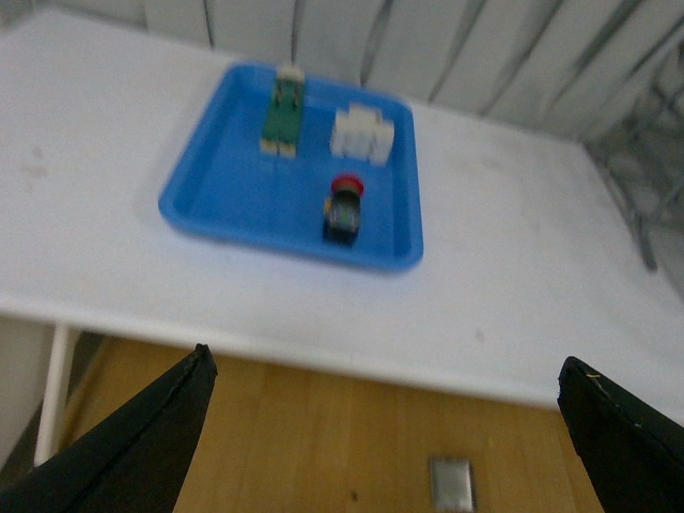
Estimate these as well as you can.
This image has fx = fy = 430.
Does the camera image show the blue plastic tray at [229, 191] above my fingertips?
yes

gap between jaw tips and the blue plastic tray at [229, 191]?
40.6 centimeters

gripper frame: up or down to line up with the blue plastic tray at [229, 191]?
down

